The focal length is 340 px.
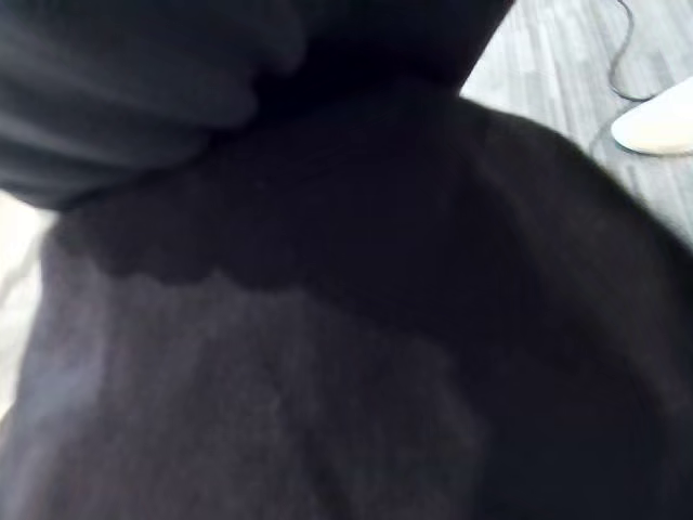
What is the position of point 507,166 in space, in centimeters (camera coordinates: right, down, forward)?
(4.4, -3.0, 8.9)

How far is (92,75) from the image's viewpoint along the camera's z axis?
5.5 centimetres

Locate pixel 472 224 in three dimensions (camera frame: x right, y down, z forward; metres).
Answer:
(0.032, -0.013, 0.080)

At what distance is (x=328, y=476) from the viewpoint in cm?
8.0

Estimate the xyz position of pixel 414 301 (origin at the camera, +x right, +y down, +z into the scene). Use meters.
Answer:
(0.016, 0.005, 0.072)

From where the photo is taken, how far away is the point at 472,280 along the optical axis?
0.078m

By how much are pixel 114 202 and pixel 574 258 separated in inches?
5.53

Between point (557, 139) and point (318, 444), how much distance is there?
4.33 inches

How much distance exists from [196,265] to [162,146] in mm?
28

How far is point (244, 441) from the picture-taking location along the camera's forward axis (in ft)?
0.274

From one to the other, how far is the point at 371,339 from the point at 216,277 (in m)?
0.040

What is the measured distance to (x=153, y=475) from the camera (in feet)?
0.265

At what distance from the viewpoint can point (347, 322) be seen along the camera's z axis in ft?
0.240

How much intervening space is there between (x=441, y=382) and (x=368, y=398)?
18 millimetres

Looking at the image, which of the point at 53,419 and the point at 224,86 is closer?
the point at 224,86

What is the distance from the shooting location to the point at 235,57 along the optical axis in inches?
2.47

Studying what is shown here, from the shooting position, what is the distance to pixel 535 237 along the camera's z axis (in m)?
0.093

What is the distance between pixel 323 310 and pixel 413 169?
4.3cm

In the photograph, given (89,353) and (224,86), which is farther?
(89,353)

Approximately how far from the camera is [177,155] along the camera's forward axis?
8.0 cm
